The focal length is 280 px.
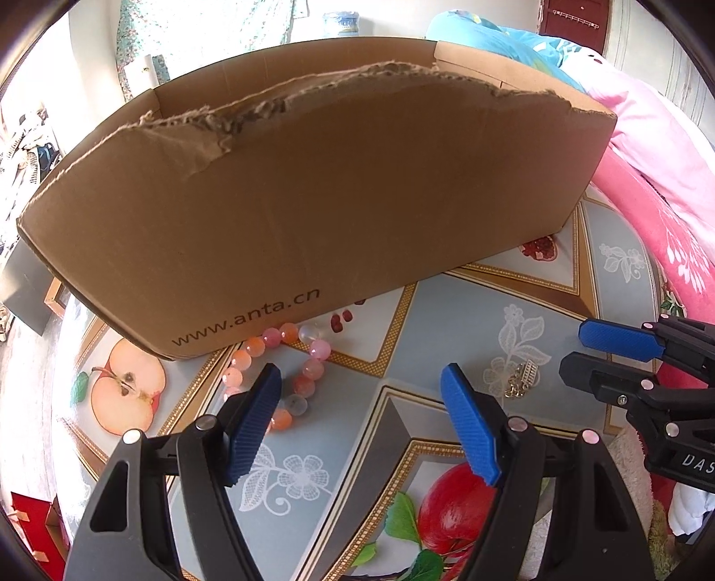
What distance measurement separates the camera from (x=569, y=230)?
177mm

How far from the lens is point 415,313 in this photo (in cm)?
14.2

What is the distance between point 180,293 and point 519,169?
0.501ft

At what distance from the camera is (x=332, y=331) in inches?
5.38

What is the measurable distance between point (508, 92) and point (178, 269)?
0.13 metres

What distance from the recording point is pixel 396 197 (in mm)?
92

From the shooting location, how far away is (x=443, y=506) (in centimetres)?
8.9

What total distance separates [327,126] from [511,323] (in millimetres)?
134

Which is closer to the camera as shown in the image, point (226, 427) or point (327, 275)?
point (226, 427)

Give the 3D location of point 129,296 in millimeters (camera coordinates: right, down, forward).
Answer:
(-84, -2, 76)

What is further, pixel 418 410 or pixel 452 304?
pixel 452 304

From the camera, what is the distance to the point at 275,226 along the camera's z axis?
0.08 m

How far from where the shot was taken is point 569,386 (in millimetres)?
113

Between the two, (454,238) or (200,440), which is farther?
(454,238)

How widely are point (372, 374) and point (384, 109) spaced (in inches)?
4.21

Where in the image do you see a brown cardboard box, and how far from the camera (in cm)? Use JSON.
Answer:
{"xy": [313, 201], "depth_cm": 8.1}

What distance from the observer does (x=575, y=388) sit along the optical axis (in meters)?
0.11

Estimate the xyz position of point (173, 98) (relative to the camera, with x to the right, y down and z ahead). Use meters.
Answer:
(-0.168, -0.184, 0.155)
